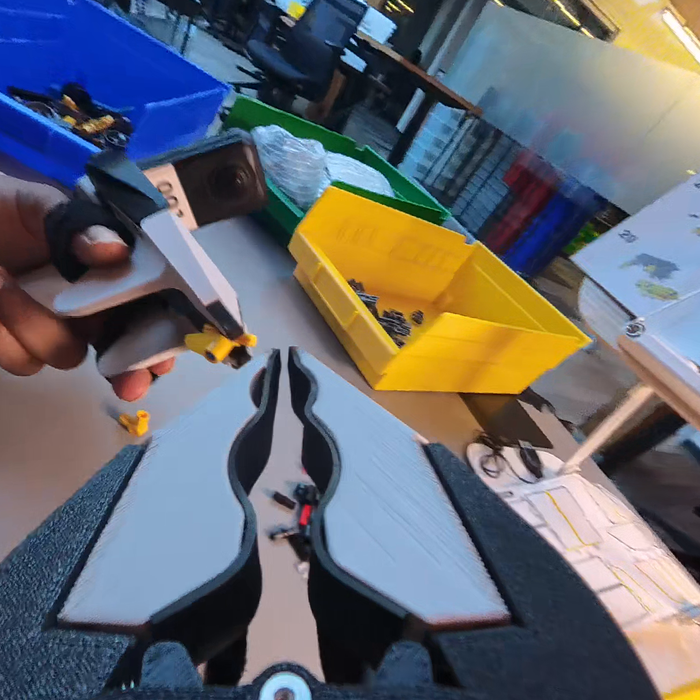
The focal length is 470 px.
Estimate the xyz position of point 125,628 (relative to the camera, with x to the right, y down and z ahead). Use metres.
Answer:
(-0.031, 0.038, 0.055)

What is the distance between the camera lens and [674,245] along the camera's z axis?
405 millimetres

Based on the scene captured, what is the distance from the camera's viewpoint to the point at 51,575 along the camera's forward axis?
0.198 ft

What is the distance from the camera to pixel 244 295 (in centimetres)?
45.4

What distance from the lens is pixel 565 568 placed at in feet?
0.238

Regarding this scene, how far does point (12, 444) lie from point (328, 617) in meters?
0.221

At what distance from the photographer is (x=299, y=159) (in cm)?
55.3

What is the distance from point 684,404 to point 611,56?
526.8 centimetres

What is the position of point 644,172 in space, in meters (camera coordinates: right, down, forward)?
(2.230, -1.340, 4.177)

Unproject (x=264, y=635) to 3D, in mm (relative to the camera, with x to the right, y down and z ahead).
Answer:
(-43, 141, 210)

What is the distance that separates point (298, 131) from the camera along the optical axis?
72.4 cm

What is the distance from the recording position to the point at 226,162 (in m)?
0.276

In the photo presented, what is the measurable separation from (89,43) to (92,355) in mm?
513

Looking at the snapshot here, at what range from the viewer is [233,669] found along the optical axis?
18.9 cm

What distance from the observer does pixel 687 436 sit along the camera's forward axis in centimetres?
343.1
